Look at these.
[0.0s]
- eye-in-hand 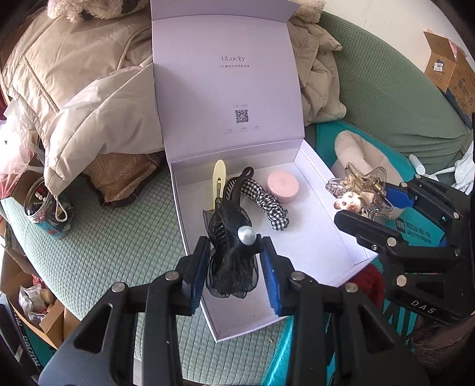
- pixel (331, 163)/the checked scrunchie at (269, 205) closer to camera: the checked scrunchie at (269, 205)
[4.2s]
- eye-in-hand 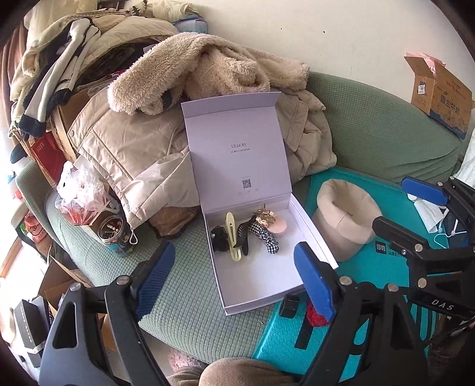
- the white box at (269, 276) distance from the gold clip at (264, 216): 0.138 metres
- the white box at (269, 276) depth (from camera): 0.345 metres
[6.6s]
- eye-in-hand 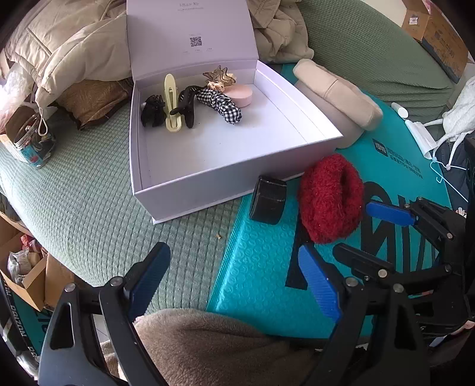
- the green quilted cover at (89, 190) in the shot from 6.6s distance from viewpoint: 0.186 metres
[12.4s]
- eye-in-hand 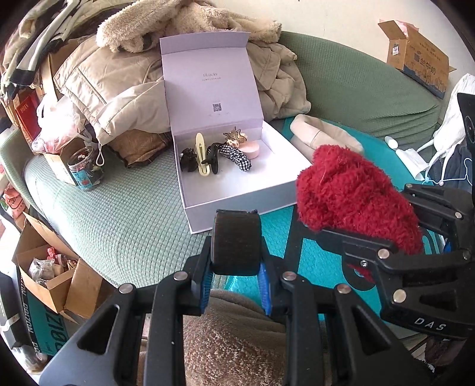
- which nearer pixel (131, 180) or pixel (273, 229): pixel (273, 229)
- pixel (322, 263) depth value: 0.236 metres
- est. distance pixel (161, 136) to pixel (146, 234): 0.256 metres
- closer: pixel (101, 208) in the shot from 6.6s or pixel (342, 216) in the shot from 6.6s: pixel (342, 216) in the shot from 6.6s
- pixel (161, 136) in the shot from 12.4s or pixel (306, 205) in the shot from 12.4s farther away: pixel (161, 136) in the shot from 12.4s
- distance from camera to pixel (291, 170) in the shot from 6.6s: 0.201 metres
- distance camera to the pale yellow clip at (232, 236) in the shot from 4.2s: 0.408 metres
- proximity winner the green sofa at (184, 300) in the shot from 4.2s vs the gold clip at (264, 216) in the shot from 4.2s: the green sofa
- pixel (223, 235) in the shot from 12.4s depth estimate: 0.094 metres
